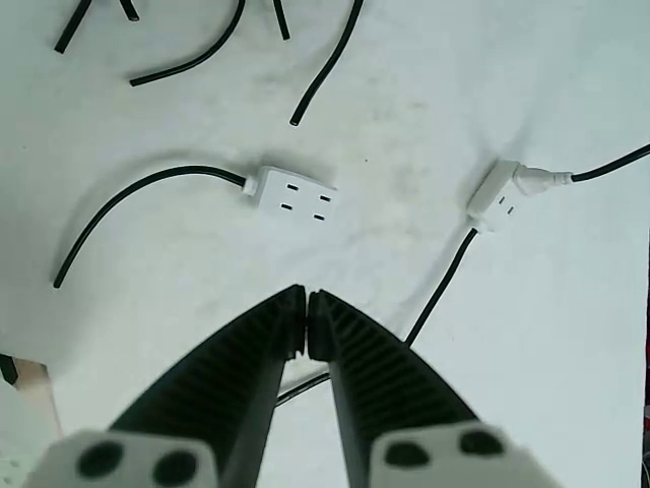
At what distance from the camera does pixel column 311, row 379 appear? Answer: 321mm
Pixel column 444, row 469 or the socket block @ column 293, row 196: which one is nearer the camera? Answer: pixel column 444, row 469
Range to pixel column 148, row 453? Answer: 72mm
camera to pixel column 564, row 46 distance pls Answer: 329mm
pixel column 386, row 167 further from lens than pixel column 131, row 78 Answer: yes
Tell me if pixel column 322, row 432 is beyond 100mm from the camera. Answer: yes
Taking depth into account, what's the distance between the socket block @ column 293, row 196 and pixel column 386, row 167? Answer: 73mm
